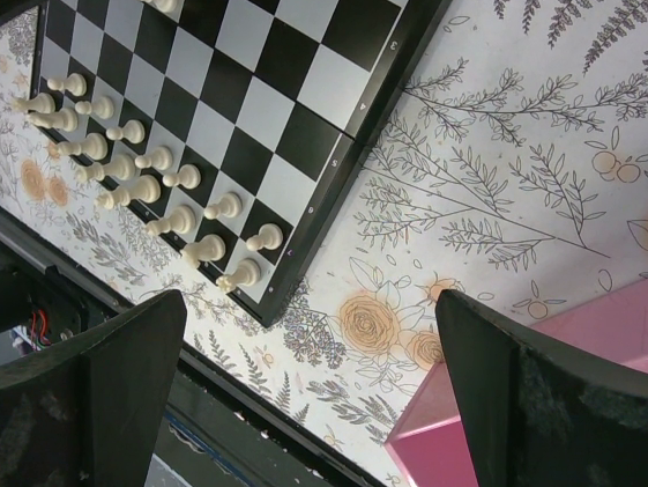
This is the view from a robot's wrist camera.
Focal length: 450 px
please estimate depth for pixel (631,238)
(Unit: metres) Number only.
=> 0.202
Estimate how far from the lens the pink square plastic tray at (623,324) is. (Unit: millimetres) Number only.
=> 177
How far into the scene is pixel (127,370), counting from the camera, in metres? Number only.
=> 0.104
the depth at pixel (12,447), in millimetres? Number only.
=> 65
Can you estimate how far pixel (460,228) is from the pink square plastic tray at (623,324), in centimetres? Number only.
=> 8.5
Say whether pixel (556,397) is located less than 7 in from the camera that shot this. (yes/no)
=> yes
